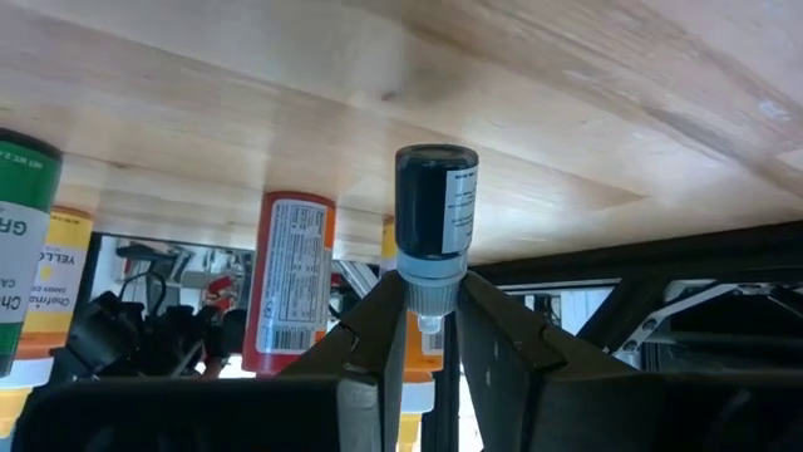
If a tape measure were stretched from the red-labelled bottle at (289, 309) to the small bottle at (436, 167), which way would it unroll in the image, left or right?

Right

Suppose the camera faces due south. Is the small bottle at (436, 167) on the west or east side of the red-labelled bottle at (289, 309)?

West

